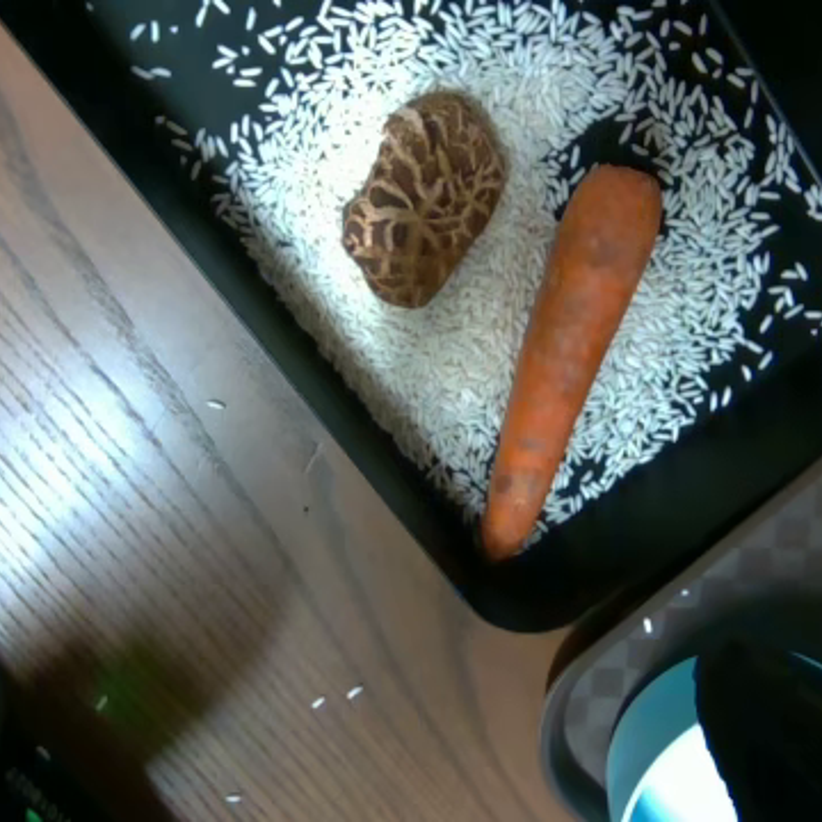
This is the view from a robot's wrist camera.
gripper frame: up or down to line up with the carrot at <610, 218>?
up
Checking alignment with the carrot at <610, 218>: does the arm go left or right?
right
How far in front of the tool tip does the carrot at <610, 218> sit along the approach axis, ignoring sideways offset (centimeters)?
15.3 cm
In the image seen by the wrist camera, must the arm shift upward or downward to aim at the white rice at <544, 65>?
up
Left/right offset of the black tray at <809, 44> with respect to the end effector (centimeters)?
13.7 cm right
